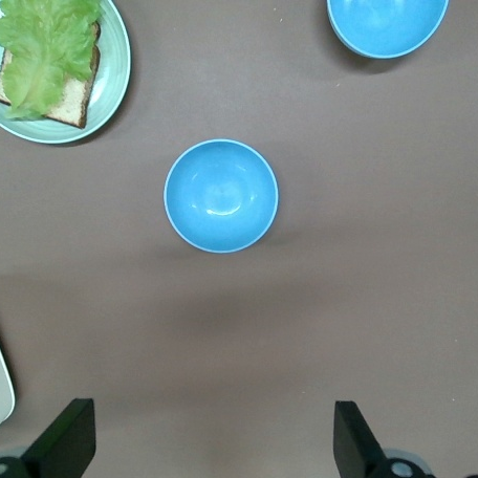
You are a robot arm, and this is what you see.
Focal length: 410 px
the blue bowl seen at <219, 196> physical width = 14 centimeters
